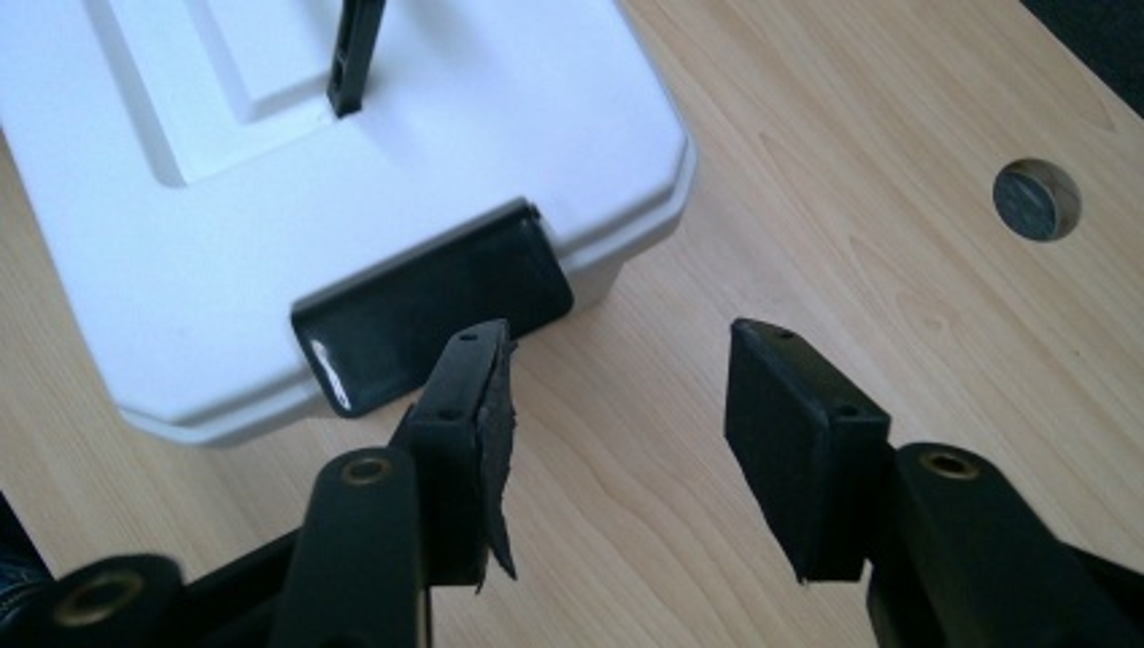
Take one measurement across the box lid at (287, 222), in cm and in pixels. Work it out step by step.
Real span ≈ 17.3 cm
Opposite edges: (39, 222), (675, 222)
Span in pixels = 675 - 39 = 636 px
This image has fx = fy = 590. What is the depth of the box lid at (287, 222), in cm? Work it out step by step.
Distance = focal length * real span / span in pixels = 590 * 17.3 / 636 = 16.0 cm
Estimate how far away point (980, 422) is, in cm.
29.6
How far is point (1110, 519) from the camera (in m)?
0.288
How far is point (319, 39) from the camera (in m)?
0.174
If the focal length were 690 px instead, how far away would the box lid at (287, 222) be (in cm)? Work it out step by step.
Distance = focal length * real span / span in pixels = 690 * 17.3 / 636 = 18.8 cm
